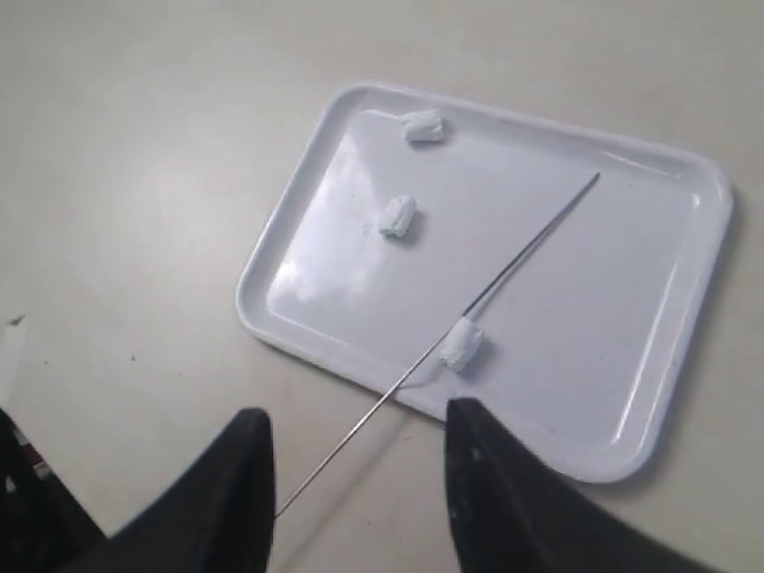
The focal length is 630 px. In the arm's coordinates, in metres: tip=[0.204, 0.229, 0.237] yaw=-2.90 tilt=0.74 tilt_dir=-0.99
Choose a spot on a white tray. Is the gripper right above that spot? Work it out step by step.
White tray: at (589, 327)
Going straight down, the gripper lands at: (475, 487)
Offset right in the image ≈ 0.068 m
Offset up in the image ≈ 0.087 m
Image right, in the arm's axes = (cos(yaw), sin(yaw)) = (cos(-2.90), sin(-2.90)) = (-0.971, -0.239)
Image up, in the arm's axes = (-sin(yaw), cos(yaw)) = (0.239, -0.971)
Move = offset right × image right + offset up × image up = 0.068 × (-0.971, -0.239) + 0.087 × (0.239, -0.971) = (-0.045, -0.101) m
Target = tip + move = (0.204, 0.229) + (-0.045, -0.101) = (0.159, 0.128) m
Length of the move = √((-0.045)² + (-0.101)²) = 0.111 m
Lined up (within 0.02 m)? 0.111 ≥ 0.02, so no
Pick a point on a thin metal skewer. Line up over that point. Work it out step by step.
Thin metal skewer: at (560, 217)
Going straight down, the gripper lands at: (475, 487)
Offset right in the image ≈ 0.060 m
Offset up in the image ≈ 0.158 m
Image right, in the arm's axes = (cos(yaw), sin(yaw)) = (cos(-2.90), sin(-2.90)) = (-0.971, -0.239)
Image up, in the arm's axes = (-sin(yaw), cos(yaw)) = (0.239, -0.971)
Move = offset right × image right + offset up × image up = 0.060 × (-0.971, -0.239) + 0.158 × (0.239, -0.971) = (-0.020, -0.168) m
Target = tip + move = (0.204, 0.229) + (-0.020, -0.168) = (0.184, 0.061) m
Length of the move = √((-0.020)² + (-0.168)²) = 0.169 m
Lined up before the move (within 0.02 m)? 0.169 ≥ 0.02, so no
